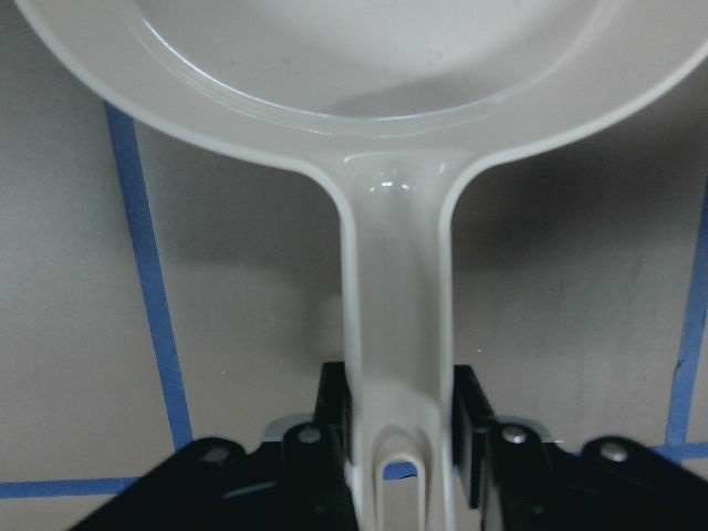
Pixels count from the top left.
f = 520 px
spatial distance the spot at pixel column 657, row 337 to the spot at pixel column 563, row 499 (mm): 183
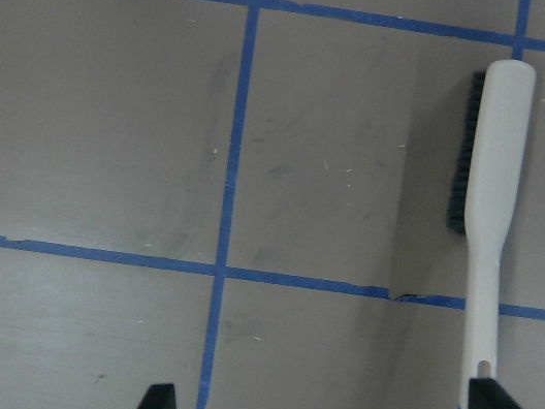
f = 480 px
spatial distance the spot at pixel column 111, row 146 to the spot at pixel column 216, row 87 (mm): 104
